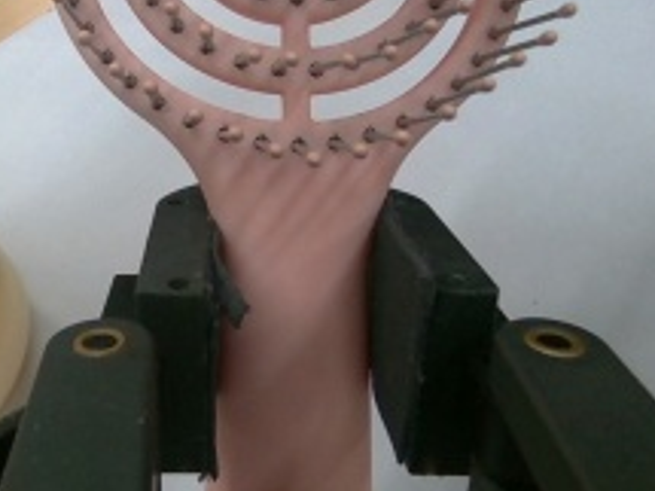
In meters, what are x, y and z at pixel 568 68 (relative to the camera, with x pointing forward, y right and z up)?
(0.312, 0.105, 0.079)

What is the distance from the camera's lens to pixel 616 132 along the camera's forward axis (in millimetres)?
282

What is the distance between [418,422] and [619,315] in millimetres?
168

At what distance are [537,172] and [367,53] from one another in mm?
202

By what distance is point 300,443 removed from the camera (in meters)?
0.09

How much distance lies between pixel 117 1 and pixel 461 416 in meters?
0.37

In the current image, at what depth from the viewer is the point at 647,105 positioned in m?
0.29

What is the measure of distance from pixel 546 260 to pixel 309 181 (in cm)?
17.6

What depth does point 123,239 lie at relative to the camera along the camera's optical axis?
24.8 cm

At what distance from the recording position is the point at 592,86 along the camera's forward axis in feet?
0.99

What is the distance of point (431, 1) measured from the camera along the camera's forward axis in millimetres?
83

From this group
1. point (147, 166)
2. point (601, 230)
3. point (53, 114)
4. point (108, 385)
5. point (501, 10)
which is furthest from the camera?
point (53, 114)

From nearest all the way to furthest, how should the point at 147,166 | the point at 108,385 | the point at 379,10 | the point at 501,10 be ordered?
the point at 108,385
the point at 501,10
the point at 147,166
the point at 379,10

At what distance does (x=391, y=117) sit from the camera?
83 mm

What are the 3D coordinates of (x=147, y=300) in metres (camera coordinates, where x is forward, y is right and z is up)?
(0.070, -0.020, -0.006)

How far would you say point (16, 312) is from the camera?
197 mm

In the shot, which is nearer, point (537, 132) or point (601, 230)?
point (601, 230)

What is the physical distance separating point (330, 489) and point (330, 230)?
36 millimetres

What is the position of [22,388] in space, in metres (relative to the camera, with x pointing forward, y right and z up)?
(0.201, -0.098, -0.046)

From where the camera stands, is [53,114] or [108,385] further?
[53,114]

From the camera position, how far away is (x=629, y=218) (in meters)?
0.25

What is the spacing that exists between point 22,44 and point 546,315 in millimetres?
304

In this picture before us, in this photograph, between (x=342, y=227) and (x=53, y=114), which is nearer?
(x=342, y=227)
